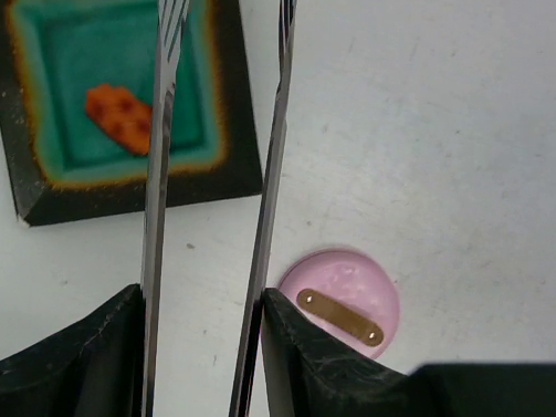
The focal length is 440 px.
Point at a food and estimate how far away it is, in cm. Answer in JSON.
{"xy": [112, 107], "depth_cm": 35.7}
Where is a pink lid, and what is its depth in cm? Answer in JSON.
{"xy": [345, 275], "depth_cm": 36.4}
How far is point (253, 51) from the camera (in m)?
0.360
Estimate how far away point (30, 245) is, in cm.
39.0
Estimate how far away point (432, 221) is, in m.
0.379
